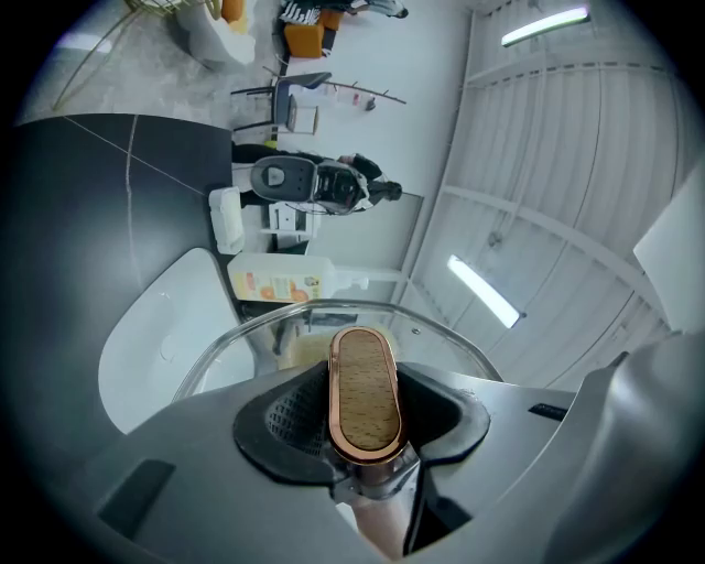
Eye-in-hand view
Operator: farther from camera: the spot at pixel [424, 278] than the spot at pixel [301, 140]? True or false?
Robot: True.
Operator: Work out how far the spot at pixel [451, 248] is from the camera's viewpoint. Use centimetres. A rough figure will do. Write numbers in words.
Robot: Two hundred fifty-eight centimetres.
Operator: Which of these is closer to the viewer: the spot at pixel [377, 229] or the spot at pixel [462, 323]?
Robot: The spot at pixel [462, 323].
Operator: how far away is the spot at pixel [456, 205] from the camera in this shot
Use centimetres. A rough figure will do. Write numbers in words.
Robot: Two hundred forty-one centimetres.
